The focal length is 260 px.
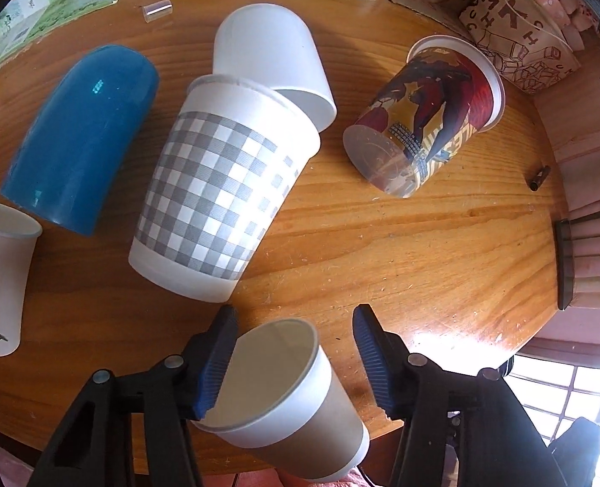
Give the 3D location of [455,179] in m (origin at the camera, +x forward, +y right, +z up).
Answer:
(0.195, 0.137, 0.056)

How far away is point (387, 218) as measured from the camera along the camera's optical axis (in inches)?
6.72

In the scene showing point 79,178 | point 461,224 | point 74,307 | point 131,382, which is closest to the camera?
point 131,382

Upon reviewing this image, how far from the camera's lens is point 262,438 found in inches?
2.87

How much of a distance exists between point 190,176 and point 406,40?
0.942 feet

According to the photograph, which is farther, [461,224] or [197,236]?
[461,224]

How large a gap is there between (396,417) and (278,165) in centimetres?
10.0

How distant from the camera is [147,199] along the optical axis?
9.1 cm

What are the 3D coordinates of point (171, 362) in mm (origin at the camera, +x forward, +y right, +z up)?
(72, -42, -39)

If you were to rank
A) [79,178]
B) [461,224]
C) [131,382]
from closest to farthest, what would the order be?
[131,382], [79,178], [461,224]

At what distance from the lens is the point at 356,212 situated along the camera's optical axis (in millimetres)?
165

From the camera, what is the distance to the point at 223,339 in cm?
9.3

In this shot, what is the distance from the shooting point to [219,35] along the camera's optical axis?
4.45 inches

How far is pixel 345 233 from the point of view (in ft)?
0.529

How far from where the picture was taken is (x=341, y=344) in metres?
0.154

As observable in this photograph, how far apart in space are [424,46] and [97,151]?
219 mm

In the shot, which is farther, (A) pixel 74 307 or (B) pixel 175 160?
(A) pixel 74 307

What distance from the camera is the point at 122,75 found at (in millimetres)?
90

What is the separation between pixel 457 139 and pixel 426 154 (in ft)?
0.103

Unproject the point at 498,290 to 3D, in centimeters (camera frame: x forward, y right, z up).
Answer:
(20.1, 19.7, -4.7)

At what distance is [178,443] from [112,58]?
16.6 cm

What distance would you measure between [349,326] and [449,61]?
0.186 meters

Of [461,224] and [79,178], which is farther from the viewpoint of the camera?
[461,224]
